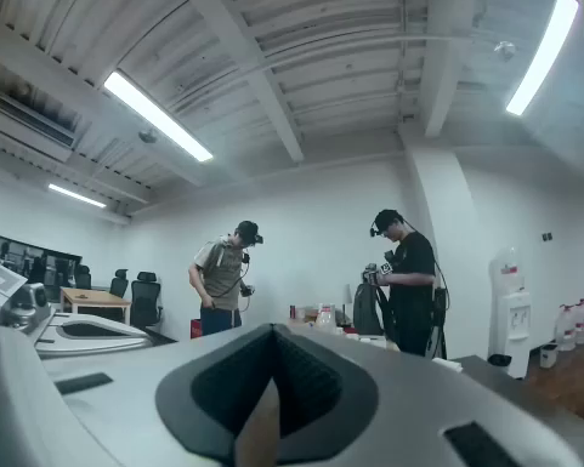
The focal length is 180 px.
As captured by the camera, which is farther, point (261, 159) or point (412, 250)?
point (261, 159)

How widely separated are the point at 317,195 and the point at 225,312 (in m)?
1.558

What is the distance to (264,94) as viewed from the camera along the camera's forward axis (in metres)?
1.289

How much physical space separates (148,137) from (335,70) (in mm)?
1803

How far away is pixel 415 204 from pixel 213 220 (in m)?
2.558

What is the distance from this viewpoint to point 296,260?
202.5 cm

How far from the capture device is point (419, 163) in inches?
63.96

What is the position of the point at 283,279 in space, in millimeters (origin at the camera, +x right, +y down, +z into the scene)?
(-92, 519, 2022)

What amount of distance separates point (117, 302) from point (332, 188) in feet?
9.543

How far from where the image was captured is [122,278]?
2158 mm

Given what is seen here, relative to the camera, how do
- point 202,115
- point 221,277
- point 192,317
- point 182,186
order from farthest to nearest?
1. point 182,186
2. point 192,317
3. point 202,115
4. point 221,277

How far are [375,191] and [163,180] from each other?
344.0cm

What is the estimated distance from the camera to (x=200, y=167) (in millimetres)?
2429

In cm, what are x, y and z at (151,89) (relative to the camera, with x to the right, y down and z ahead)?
(-135.6, -142.4, 119.6)

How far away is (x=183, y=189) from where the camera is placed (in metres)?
2.718

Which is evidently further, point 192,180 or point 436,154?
point 192,180

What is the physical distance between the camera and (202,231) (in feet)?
8.156

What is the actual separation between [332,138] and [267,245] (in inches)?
60.72

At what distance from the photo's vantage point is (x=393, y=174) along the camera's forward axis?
6.229 feet

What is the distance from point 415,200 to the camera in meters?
1.777

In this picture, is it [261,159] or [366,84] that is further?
[261,159]

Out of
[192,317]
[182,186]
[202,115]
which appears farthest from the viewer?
[182,186]

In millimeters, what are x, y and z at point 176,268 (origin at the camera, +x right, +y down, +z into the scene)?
(-1764, 557, 2485)
